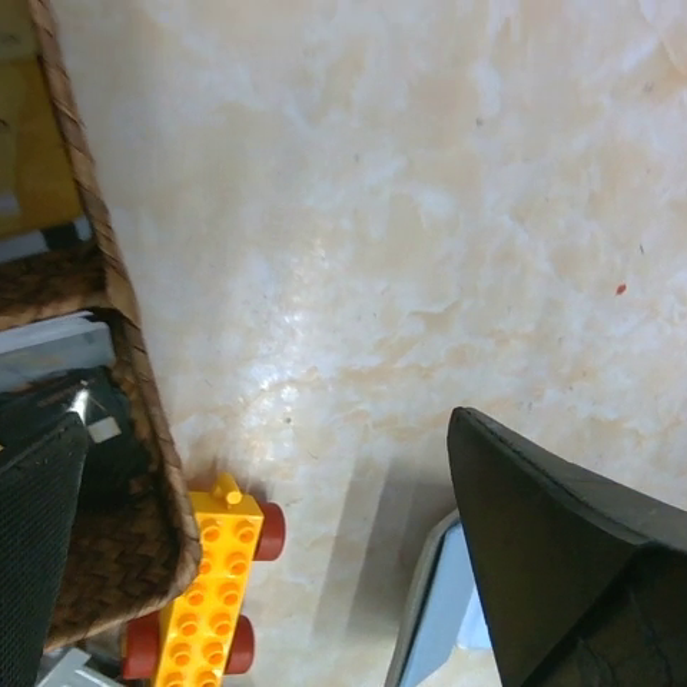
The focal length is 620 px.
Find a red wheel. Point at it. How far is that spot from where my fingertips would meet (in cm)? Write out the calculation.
Where the fingertips would meet: pixel (270, 424), depth ~ 14.9 cm
Red wheel: pixel (271, 543), depth ~ 28.5 cm
Forward = object depth - fingertip depth = 28.5 - 14.9 = 13.6 cm
Right of the fingertips ~ 0.0 cm
Down from the fingertips ~ 7.3 cm
Distance = sqrt(forward**2 + right**2 + down**2) = sqrt(13.6**2 + 0.0**2 + 7.3**2) = 15.4 cm
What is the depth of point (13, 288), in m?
0.201
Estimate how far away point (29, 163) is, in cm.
22.8
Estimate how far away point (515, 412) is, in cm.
34.1
